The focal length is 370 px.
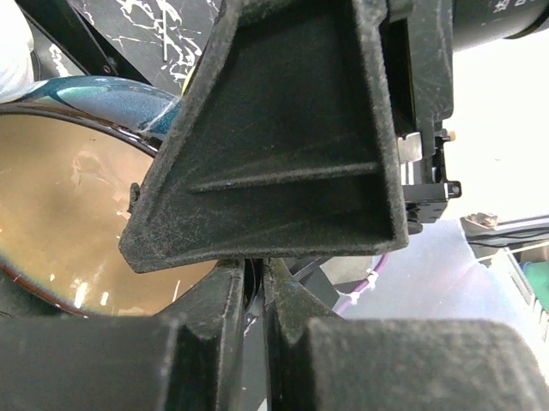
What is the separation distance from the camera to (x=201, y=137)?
8.8cm

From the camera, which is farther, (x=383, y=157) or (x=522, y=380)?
(x=383, y=157)

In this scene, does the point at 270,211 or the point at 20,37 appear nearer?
the point at 270,211

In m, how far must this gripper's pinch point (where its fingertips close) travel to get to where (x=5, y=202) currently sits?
0.11

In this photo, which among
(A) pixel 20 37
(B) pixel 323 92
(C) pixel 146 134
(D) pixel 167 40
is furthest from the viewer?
(D) pixel 167 40

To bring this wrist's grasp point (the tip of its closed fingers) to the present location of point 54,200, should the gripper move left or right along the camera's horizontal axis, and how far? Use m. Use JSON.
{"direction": "left", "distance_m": 0.085}

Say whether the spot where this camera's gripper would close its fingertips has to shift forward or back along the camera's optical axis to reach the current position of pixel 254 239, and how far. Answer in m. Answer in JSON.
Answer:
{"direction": "back", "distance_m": 0.047}

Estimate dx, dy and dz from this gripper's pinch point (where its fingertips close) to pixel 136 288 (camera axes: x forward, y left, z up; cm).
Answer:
(1.9, 5.5, -2.0)

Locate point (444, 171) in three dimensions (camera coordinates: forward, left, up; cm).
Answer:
(29.4, -13.3, 2.6)

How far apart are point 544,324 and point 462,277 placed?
0.30 metres

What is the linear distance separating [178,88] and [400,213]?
0.976 ft

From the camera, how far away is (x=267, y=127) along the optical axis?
0.09m

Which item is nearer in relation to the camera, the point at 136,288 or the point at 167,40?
the point at 136,288

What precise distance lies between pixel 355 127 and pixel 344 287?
352 mm

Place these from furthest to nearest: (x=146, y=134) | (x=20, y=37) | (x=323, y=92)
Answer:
(x=20, y=37), (x=146, y=134), (x=323, y=92)

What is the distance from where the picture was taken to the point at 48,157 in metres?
0.14

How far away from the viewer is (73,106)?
0.12 metres

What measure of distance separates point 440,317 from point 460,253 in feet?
0.40

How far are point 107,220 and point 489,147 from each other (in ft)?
0.93

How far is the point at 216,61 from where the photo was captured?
76mm

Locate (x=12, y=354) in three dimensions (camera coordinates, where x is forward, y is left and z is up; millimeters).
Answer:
(30, 22, -13)

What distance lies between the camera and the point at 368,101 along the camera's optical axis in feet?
0.26

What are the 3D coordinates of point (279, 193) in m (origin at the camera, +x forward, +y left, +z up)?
(0.097, -0.001, 0.003)

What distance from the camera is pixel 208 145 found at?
9.0cm

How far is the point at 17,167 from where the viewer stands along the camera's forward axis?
0.465 ft

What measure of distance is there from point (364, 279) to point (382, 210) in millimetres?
361

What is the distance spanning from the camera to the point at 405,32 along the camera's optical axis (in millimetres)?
91
